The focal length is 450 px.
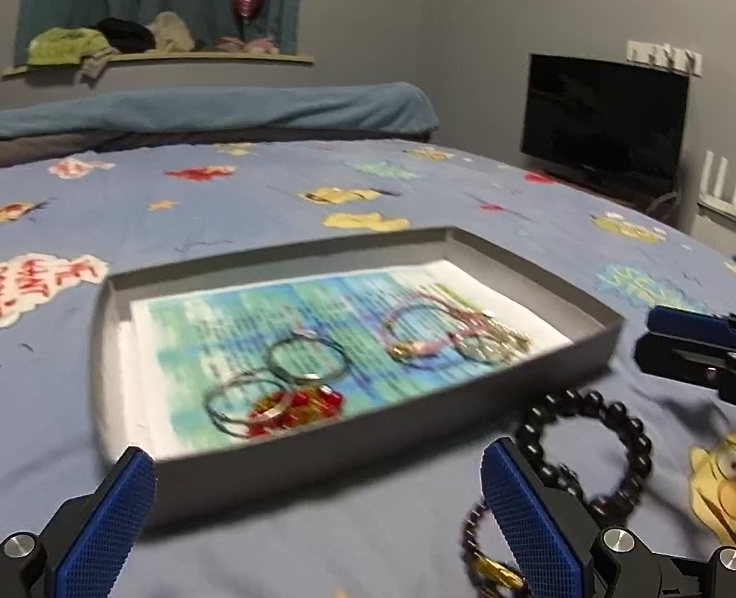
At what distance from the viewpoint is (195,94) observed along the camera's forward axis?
1068mm

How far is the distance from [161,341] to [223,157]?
72.7cm

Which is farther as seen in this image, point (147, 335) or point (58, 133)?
point (58, 133)

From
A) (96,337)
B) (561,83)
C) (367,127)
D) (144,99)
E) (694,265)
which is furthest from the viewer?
(561,83)

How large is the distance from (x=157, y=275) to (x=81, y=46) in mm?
2092

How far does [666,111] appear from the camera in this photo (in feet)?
3.879

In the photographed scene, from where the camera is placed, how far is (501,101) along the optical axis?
2.036m

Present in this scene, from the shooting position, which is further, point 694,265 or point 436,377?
point 694,265

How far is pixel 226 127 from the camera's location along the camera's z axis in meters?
1.089

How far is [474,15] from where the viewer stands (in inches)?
80.07

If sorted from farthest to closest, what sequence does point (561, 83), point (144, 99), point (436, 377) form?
point (561, 83) > point (144, 99) > point (436, 377)

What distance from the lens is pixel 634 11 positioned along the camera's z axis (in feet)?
4.289

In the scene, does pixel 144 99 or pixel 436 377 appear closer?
pixel 436 377

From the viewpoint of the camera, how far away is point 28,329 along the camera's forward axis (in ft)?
0.827

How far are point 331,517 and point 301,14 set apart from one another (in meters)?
2.540

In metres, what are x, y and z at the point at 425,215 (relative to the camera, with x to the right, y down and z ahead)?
(0.073, -0.105, 0.566)

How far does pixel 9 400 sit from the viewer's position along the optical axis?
0.623 feet

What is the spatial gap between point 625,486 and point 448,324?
0.554 feet

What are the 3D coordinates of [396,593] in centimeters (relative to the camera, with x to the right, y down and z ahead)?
(1.2, 10.2, 13.4)

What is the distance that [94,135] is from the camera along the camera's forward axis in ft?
3.022

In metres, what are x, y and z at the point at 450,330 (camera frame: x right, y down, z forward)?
(0.056, 0.021, 0.303)

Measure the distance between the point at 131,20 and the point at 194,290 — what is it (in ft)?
8.917

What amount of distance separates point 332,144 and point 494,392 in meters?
1.041
